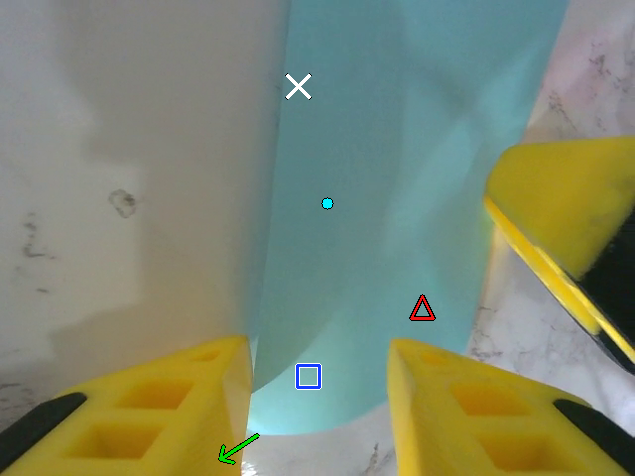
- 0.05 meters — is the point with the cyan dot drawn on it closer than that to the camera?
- No.
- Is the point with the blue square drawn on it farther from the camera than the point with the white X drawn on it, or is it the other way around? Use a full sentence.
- Of the two, the point with the blue square drawn on it and the point with the white X drawn on it, the farther is the point with the blue square drawn on it.
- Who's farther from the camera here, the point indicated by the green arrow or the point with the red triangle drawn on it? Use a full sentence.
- Of the point indicated by the green arrow and the point with the red triangle drawn on it, the more distant from the viewpoint is the point with the red triangle drawn on it.
